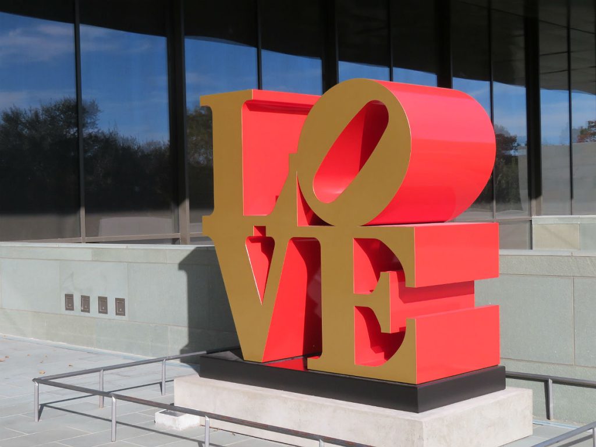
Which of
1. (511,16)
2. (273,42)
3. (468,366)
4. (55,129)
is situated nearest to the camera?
(468,366)

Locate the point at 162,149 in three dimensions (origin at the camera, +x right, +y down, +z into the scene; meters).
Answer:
(-2.76, -1.51, 16.61)

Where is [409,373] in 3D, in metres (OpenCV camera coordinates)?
(0.96, 1.29, 7.04)

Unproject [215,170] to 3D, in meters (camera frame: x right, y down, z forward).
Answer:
(-0.88, -0.56, 8.69)

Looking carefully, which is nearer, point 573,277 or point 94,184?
point 573,277

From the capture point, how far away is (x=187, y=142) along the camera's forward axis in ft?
54.9

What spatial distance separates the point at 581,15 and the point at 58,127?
14.8m

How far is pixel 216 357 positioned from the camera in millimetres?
8672

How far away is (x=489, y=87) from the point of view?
23.9 m

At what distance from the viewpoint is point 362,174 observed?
734 cm

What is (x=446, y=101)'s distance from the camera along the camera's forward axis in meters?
7.51

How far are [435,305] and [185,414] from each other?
2775mm

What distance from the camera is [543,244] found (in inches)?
721

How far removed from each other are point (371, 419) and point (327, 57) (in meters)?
13.8

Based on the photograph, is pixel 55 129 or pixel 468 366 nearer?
pixel 468 366

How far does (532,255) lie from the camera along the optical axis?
845 cm

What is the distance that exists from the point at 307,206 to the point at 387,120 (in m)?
1.15

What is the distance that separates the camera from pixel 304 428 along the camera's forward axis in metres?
7.48

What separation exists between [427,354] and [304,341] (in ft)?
6.06

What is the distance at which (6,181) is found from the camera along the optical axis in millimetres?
14922

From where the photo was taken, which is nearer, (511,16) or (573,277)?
(573,277)

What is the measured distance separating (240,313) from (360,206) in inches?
77.1

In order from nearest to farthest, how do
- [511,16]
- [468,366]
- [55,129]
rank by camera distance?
[468,366] < [55,129] < [511,16]
